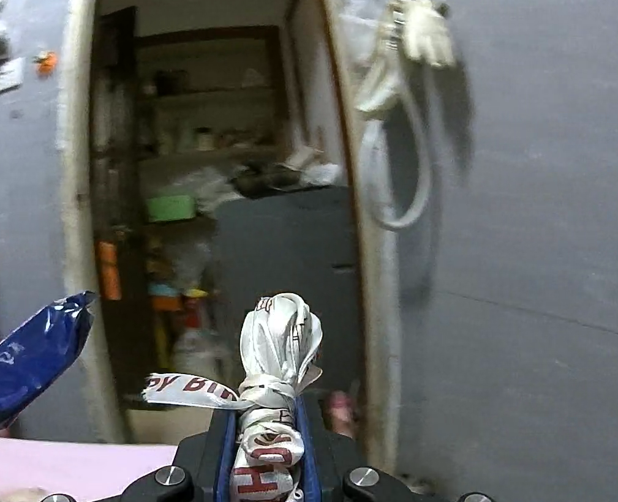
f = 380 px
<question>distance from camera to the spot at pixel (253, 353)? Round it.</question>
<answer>Roughly 13 centimeters.</answer>
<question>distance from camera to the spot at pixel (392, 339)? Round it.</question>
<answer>Roughly 90 centimeters.</answer>
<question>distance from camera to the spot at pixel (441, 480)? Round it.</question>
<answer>Roughly 81 centimeters.</answer>
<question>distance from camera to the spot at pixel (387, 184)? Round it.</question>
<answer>Roughly 89 centimeters.</answer>
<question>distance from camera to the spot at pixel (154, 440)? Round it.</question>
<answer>Roughly 123 centimeters.</answer>
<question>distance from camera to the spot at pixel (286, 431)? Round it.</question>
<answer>Roughly 10 centimeters.</answer>
